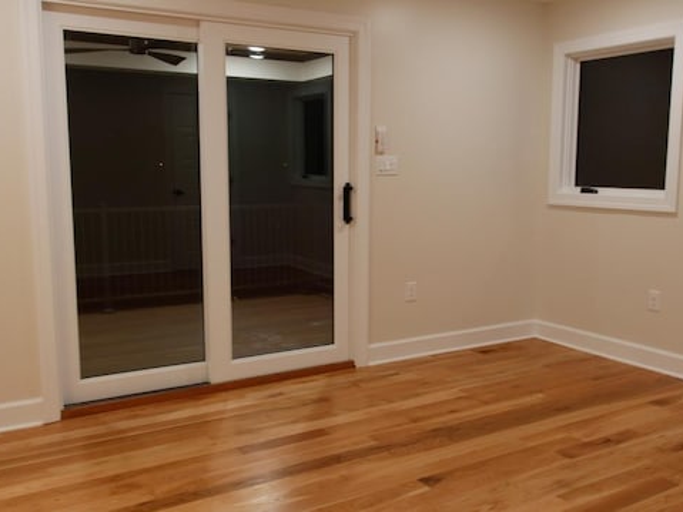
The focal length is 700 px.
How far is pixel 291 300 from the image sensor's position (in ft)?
14.8

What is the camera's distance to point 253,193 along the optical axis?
4245 millimetres

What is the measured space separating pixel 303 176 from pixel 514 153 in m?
1.71

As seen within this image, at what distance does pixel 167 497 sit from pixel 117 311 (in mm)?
1588

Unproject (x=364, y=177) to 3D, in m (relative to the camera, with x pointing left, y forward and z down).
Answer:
(-0.15, 4.49, -0.51)

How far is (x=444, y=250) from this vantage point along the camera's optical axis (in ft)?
16.1

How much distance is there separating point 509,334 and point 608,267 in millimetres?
916

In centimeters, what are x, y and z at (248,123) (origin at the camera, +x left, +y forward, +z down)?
(55, 418, -79)

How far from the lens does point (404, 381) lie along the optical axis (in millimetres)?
4319

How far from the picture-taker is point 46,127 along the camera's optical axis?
3.56 metres

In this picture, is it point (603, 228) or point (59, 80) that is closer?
point (59, 80)

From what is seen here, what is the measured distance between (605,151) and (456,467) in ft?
9.30

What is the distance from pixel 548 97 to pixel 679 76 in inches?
43.3

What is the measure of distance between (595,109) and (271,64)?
2385 mm

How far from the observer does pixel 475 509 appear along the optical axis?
2713mm

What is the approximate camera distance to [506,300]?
17.2 feet

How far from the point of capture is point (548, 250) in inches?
205

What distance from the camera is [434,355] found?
4.87 m

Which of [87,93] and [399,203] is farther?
[399,203]

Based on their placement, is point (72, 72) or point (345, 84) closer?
point (72, 72)

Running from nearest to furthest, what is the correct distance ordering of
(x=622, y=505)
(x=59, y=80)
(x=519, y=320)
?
1. (x=622, y=505)
2. (x=59, y=80)
3. (x=519, y=320)

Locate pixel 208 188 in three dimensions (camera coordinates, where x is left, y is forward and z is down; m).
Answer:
(0.76, 4.06, -0.39)

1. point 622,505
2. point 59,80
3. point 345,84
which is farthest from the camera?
point 345,84
